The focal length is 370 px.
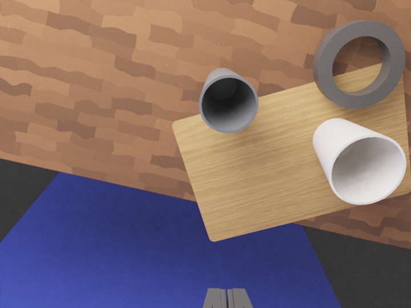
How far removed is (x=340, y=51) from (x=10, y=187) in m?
1.204

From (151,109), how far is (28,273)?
552mm

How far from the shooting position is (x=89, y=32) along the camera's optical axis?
18.79 inches

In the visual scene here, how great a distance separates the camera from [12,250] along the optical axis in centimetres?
87.5

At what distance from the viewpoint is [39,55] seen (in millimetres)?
487

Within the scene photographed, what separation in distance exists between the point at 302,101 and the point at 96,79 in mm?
286

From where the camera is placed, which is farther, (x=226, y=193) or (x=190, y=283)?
(x=190, y=283)

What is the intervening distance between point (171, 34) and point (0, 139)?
0.288m

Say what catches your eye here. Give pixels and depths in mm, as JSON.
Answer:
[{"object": "cup", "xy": [228, 101], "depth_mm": 497}]

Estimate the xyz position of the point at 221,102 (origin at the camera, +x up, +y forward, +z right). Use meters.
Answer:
(0.069, 0.496, 0.021)

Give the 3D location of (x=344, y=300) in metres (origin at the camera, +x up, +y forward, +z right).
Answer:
(-0.603, 1.511, 0.568)

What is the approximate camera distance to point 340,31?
0.460 metres

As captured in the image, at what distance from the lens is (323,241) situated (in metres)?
1.401

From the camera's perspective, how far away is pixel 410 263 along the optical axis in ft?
4.751

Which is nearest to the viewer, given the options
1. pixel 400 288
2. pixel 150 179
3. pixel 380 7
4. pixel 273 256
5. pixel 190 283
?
pixel 380 7

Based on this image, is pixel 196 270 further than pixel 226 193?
Yes

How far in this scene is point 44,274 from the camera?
2.731 feet

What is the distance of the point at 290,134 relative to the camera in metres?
0.535
